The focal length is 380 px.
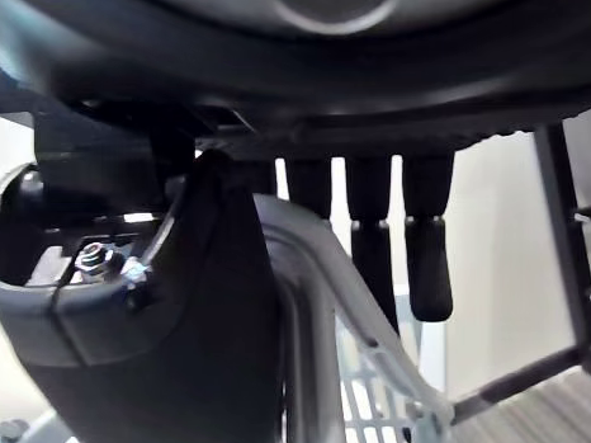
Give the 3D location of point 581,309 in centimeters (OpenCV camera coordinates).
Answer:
(58.0, 17.7, 77.3)

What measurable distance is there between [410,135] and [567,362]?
902 mm

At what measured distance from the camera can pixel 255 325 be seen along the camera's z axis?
0.074 meters

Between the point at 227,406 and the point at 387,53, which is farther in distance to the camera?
the point at 227,406

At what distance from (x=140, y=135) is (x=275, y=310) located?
4.3 cm

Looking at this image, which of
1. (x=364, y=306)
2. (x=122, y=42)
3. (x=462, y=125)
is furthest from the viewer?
(x=364, y=306)

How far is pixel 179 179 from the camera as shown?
0.214ft

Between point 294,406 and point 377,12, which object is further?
point 294,406

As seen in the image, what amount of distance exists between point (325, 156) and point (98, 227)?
45 millimetres

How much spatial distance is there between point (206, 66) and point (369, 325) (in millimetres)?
73

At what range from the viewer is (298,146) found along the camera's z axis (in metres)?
0.074

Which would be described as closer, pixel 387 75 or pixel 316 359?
pixel 387 75

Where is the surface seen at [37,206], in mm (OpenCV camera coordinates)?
(-43, -3, 65)

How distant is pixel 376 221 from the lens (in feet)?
0.433

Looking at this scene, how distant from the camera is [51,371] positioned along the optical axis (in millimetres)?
57

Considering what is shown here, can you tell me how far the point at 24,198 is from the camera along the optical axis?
0.214 feet

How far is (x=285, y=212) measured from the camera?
90mm

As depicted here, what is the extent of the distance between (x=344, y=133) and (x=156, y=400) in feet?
0.178

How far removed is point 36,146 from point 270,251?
4.7 cm

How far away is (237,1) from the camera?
0.043 meters

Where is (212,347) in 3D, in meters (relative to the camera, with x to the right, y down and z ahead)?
(-0.014, 0.021, 0.065)

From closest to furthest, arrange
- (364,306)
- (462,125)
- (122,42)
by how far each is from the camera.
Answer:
(122,42), (462,125), (364,306)

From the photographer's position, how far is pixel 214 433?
0.232 feet
